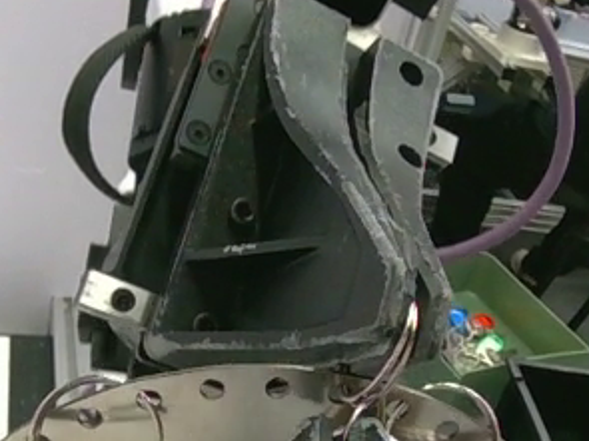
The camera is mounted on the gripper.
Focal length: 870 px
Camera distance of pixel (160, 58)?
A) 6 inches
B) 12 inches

B

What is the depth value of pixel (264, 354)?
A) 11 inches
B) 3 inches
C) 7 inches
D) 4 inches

C

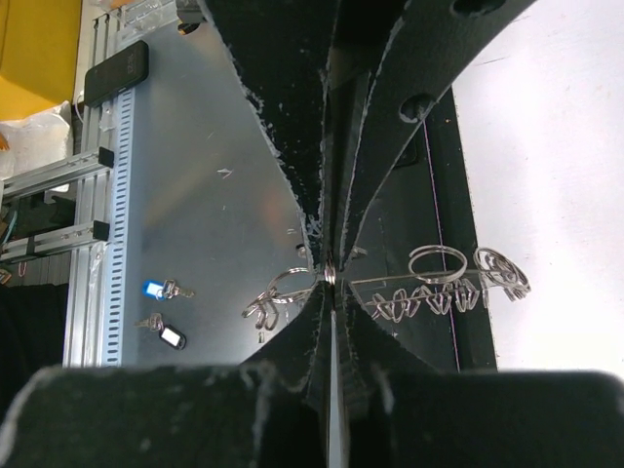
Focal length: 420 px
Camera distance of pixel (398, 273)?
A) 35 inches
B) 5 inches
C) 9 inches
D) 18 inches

D

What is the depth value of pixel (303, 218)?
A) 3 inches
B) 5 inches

B

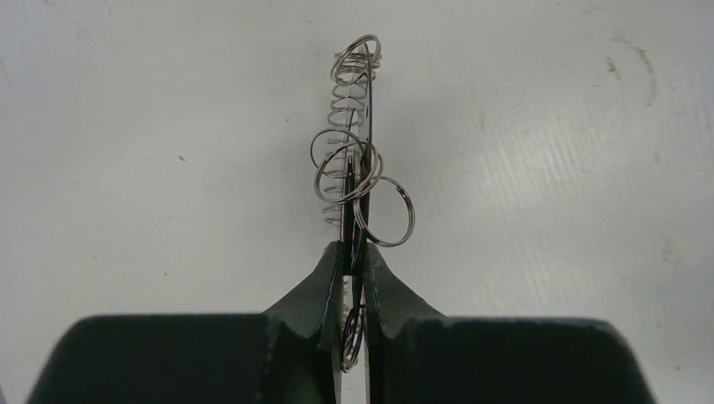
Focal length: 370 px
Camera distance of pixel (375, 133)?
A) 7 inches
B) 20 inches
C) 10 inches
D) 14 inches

C

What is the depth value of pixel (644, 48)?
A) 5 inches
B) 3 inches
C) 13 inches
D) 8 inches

D

